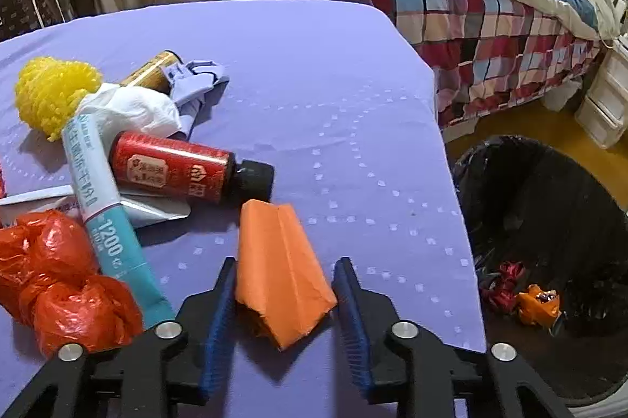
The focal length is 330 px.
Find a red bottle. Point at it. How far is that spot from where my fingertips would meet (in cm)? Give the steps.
Where the fingertips would meet: pixel (291, 278), depth ≈ 12.9 cm
Red bottle: pixel (172, 167), depth ≈ 12.7 cm
Forward = object depth − fingertip depth = 12.7 − 12.9 = -0.2 cm
Right of the fingertips ≈ -4.7 cm
Down from the fingertips ≈ -4.4 cm
Distance = √(forward² + right² + down²) = √((-0.2)² + (-4.7)² + (-4.4)²) = 6.4 cm
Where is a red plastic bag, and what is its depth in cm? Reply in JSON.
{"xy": [37, 267], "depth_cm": 8.6}
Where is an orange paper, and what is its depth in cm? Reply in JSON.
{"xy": [282, 284], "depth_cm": 10.6}
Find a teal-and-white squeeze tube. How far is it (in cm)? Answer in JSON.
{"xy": [112, 236], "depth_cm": 11.1}
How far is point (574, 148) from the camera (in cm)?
109.9
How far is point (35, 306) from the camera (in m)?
0.078
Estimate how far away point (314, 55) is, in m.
0.232
